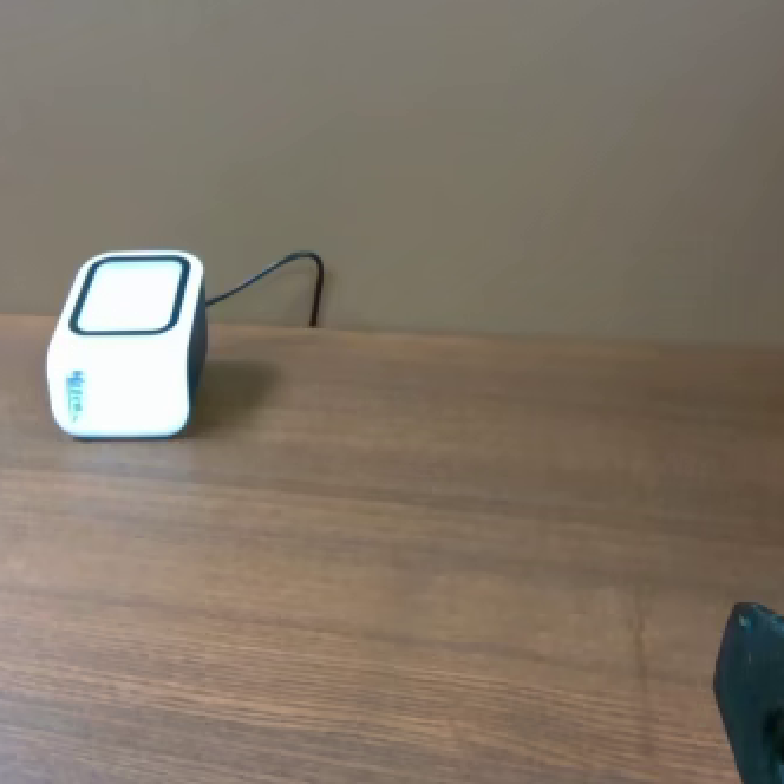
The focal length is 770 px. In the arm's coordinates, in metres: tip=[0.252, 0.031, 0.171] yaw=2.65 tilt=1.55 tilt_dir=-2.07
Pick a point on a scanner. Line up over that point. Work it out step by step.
Scanner: at (126, 345)
Spot straight below the gripper: below the image
Gap right in the image: about -0.143 m
Gap up in the image: about 0.365 m
Image right, in the arm's axes = (cos(yaw), sin(yaw)) = (cos(2.65), sin(2.65)) = (-0.882, 0.472)
Image up, in the arm's axes = (-sin(yaw), cos(yaw)) = (-0.472, -0.882)
Move = gap right * image right + gap up * image up = -0.143 * (-0.882, 0.472) + 0.365 * (-0.472, -0.882) = (-0.046, -0.389) m
New position = tip + move = (0.252, 0.031) + (-0.046, -0.389) = (0.206, -0.358) m
Distance to move = sqrt((-0.046)^2 + (-0.389)^2) = 0.392 m
Lined up to begin with (within 0.02 m)? 0.392 >= 0.02, so no
